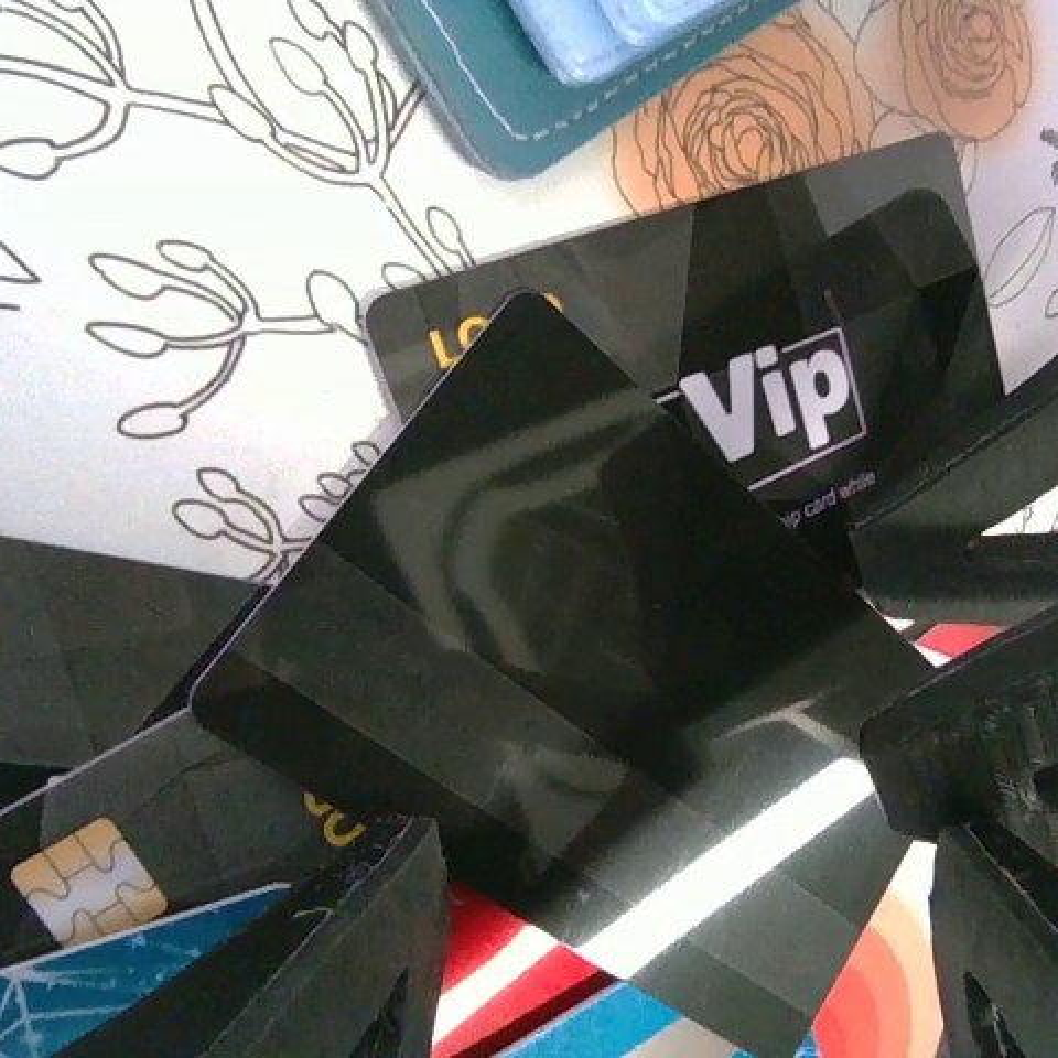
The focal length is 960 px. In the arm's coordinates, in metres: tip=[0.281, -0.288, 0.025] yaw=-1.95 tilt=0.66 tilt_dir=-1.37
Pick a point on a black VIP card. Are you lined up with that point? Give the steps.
Black VIP card: pixel (783, 303)
Where the gripper would land if it went straight down: (620, 821)
Gap right in the picture ~ 0.027 m
Gap up in the picture ~ 0.059 m
Picture right, in the arm's axes = (cos(yaw), sin(yaw)) = (cos(-1.95), sin(-1.95)) = (-0.370, -0.929)
Picture up, in the arm's axes = (-sin(yaw), cos(yaw)) = (0.929, -0.370)
Move = gap right * picture right + gap up * picture up = 0.027 * (-0.370, -0.929) + 0.059 * (0.929, -0.370) = (0.045, -0.047) m
New position = tip + move = (0.281, -0.288) + (0.045, -0.047) = (0.326, -0.335) m
Distance to move = sqrt(0.045**2 + (-0.047)**2) = 0.065 m
Lined up (within 0.02 m)? 0.065 >= 0.02, so no
